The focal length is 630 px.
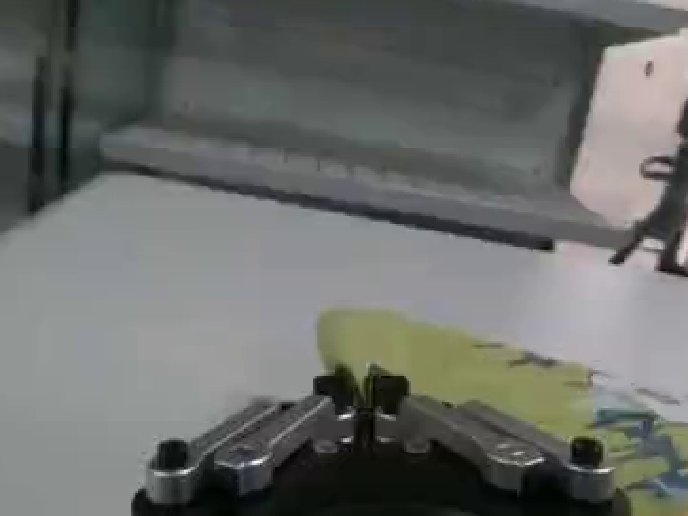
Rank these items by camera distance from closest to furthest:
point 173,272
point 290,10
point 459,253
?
point 173,272 < point 459,253 < point 290,10

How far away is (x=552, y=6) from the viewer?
38.16 inches

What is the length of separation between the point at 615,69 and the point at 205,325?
1.290m

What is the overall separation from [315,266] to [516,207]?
69.4cm

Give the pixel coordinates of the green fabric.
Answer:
(605,427)

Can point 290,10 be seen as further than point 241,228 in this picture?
Yes

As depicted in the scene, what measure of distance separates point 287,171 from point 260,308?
2.247 ft

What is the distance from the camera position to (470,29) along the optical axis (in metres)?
1.309

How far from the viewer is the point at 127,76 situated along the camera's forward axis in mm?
1112

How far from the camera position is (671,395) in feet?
1.192

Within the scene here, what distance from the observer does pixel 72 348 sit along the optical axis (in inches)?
11.56

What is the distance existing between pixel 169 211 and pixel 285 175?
1.733ft

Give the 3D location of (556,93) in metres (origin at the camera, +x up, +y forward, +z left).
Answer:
(0.357, 1.359, -0.460)

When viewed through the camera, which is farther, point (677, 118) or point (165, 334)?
point (677, 118)

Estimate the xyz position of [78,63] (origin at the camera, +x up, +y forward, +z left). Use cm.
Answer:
(28.2, 88.0, 38.5)

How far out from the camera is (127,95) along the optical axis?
1.130 m

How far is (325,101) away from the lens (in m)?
1.343

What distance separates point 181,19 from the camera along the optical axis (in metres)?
1.280
